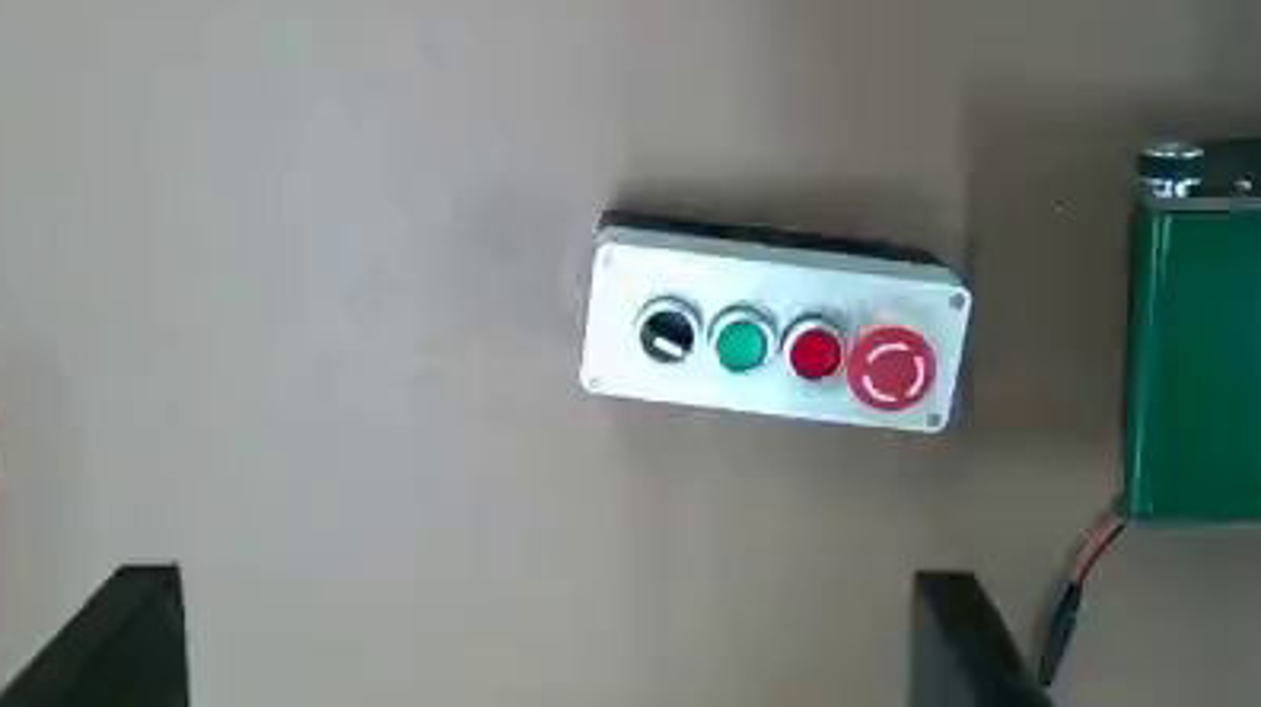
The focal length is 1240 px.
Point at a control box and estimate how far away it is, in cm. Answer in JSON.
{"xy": [721, 316], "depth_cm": 55.4}
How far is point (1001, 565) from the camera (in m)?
0.656
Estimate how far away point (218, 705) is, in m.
0.670
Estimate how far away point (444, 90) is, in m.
0.603
